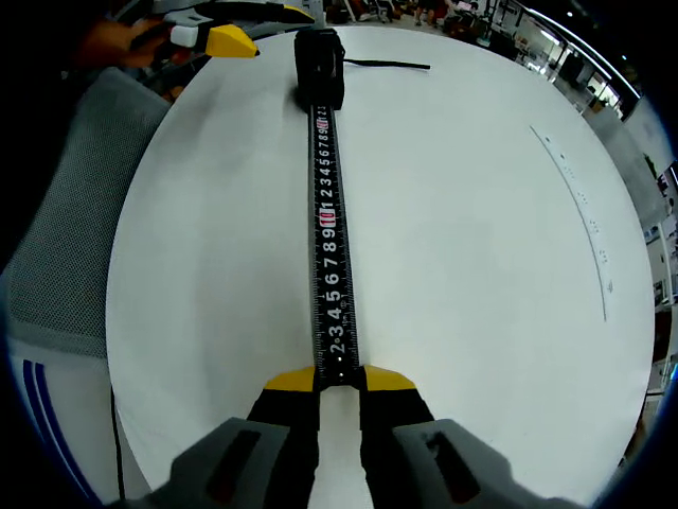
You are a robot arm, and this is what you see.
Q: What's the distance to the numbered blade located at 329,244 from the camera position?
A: 12.8 cm, roughly.
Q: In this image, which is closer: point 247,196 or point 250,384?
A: Point 250,384 is the nearer one.
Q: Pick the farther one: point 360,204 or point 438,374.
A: Point 360,204, it's more distant.
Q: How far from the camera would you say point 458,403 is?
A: Close to 11.5 cm.
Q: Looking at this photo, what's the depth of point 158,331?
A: I'd estimate 13.4 cm.
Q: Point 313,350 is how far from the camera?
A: Looks like 12.9 cm.
